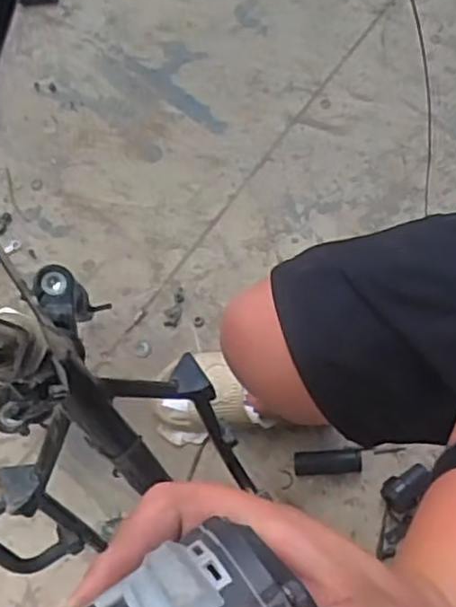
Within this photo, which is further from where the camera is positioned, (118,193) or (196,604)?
(118,193)

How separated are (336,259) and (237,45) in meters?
0.889

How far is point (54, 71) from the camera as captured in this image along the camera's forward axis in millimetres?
1248

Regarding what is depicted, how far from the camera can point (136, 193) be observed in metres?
1.171

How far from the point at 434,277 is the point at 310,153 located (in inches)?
28.97

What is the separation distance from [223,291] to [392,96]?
0.464m

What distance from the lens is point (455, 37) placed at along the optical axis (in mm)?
1211

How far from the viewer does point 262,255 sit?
111.0cm

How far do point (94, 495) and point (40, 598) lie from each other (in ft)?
0.525

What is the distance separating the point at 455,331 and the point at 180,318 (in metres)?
0.670

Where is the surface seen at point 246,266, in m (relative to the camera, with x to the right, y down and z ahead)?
(0.033, -0.060, 1.106)

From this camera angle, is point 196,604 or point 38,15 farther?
point 38,15

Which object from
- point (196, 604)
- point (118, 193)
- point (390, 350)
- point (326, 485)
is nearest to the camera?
point (196, 604)

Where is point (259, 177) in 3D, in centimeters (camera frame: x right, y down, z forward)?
(5.7, -21.2, 115.5)

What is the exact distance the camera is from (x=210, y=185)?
1.166m

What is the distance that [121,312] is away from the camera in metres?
1.102

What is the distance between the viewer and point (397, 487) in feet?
2.946

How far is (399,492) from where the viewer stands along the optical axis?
89.6 cm

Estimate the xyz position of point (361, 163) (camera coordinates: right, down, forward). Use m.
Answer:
(0.229, -0.238, 1.142)

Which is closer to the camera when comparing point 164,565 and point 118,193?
point 164,565

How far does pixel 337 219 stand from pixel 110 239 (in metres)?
0.377

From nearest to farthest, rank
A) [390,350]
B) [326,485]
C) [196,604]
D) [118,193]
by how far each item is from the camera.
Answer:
[196,604]
[390,350]
[326,485]
[118,193]

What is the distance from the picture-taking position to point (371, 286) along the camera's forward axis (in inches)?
18.41
